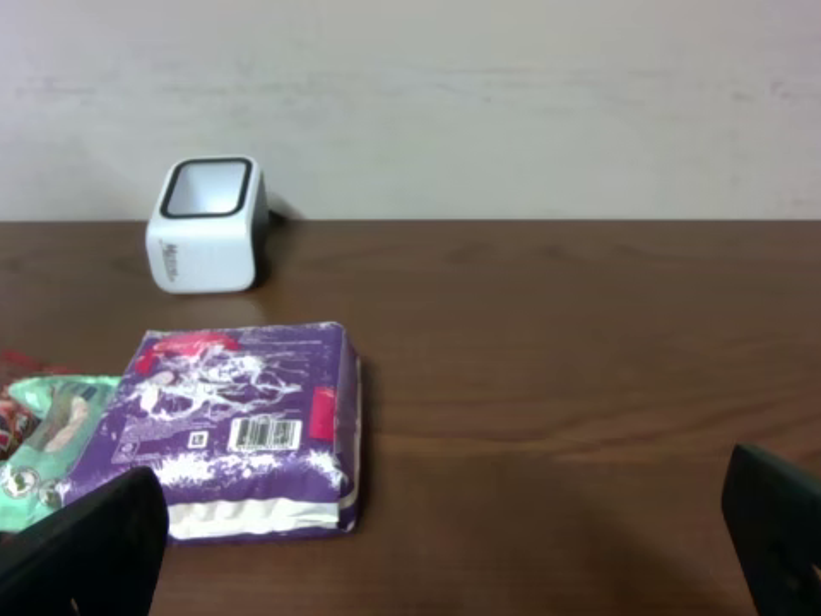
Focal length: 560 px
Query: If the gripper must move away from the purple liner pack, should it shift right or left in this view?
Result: Right.
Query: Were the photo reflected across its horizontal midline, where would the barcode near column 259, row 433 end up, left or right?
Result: Left.
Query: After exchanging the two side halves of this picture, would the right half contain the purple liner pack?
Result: Yes.
